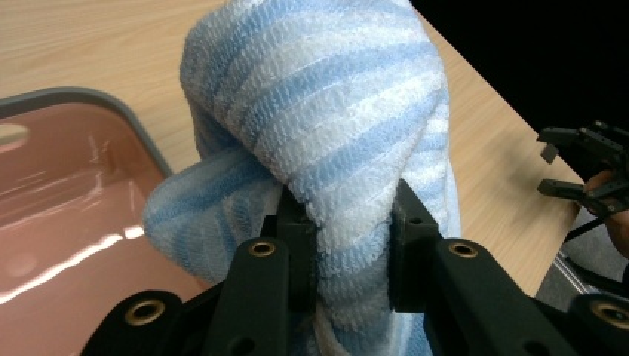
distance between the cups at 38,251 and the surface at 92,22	Not in this picture
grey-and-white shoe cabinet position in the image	No grey-and-white shoe cabinet in this image
